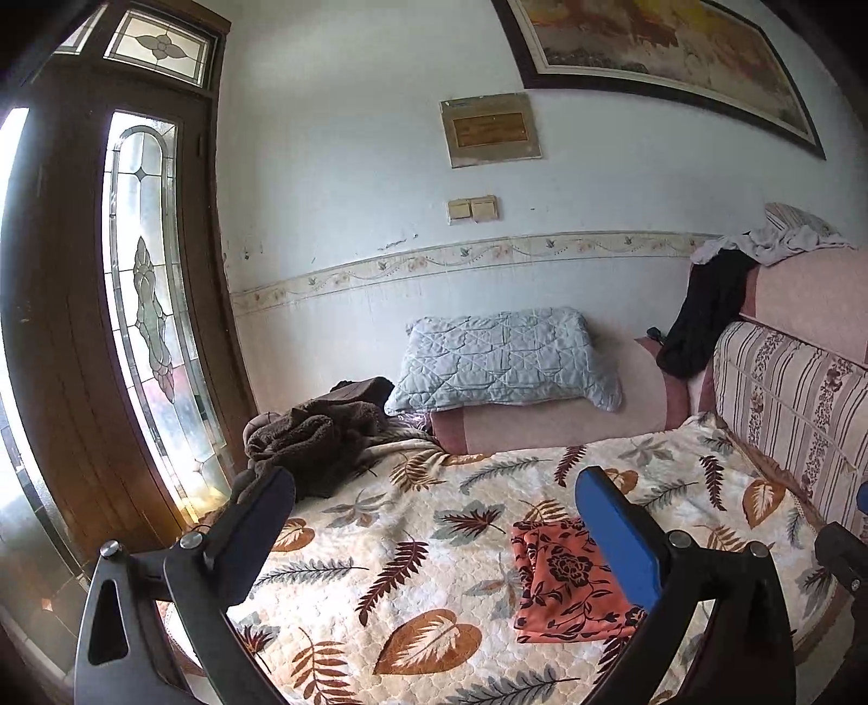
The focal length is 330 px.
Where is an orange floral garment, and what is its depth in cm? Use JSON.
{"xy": [574, 598], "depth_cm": 35.0}
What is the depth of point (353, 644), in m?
0.368
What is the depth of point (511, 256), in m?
1.076
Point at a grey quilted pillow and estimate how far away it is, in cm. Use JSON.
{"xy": [531, 356], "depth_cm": 86.6}
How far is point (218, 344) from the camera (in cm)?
116.7
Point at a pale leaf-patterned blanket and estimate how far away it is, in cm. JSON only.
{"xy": [387, 591], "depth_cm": 47.6}
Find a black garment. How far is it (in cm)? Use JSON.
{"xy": [703, 316], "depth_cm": 74.0}
